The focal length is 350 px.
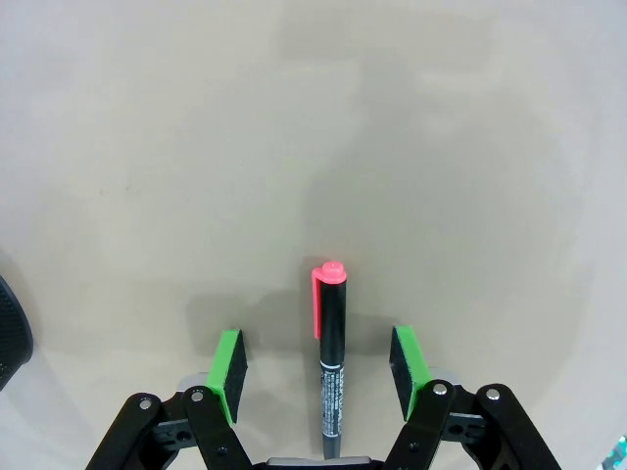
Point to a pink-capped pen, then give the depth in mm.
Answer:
(331, 343), 146 mm

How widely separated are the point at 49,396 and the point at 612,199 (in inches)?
14.07

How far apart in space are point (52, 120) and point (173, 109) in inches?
2.32

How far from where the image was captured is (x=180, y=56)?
0.358 feet

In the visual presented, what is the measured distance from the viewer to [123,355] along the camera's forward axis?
0.162 m

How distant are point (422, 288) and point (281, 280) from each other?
0.060m

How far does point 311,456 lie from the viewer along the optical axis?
19.5cm

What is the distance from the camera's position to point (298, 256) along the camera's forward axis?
0.141 metres

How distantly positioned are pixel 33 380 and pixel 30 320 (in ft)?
0.195

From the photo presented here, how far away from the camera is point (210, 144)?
123 mm

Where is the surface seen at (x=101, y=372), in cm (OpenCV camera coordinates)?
(-12.0, 7.2, 16.8)

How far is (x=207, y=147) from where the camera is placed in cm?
12.3

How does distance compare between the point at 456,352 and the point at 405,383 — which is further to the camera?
the point at 456,352

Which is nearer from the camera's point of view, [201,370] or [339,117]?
[339,117]

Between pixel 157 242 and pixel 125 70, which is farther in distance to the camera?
pixel 157 242

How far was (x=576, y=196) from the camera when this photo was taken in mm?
131

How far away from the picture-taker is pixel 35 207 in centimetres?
12.9

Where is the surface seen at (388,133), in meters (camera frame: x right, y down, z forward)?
(0.027, -0.040, 0.122)
